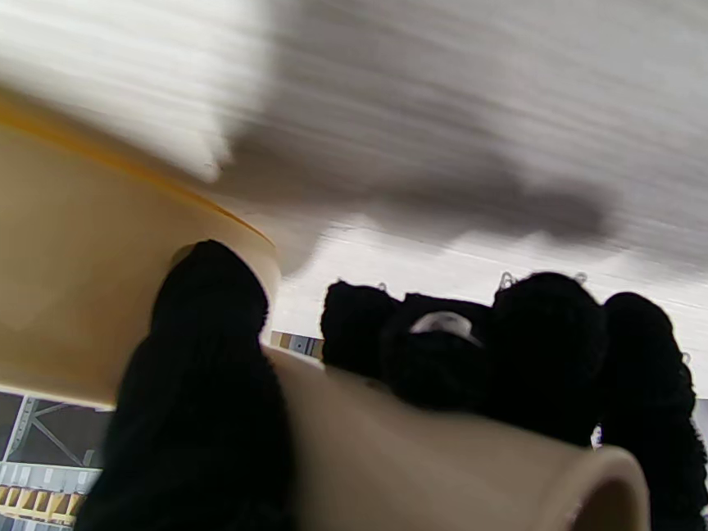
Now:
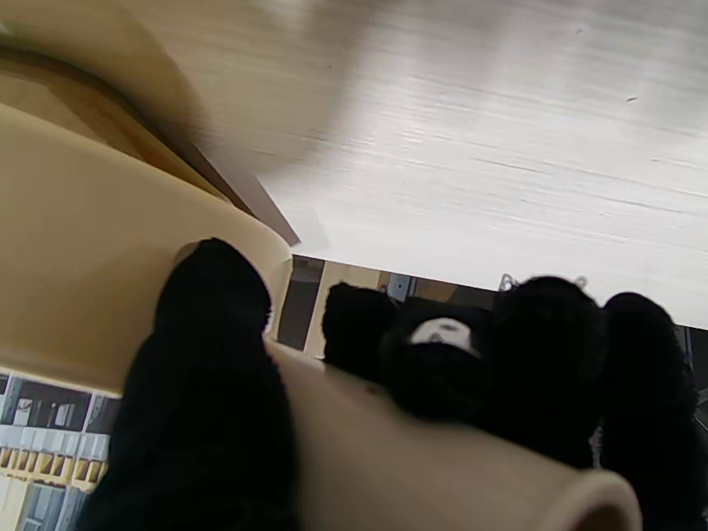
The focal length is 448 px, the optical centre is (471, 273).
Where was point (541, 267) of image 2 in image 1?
hidden
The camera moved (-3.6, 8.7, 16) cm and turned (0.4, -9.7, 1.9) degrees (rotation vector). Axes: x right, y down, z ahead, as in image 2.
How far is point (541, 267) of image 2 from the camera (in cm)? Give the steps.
Same point in image 1: hidden, so can't triangulate
Depth: about 32.3 cm
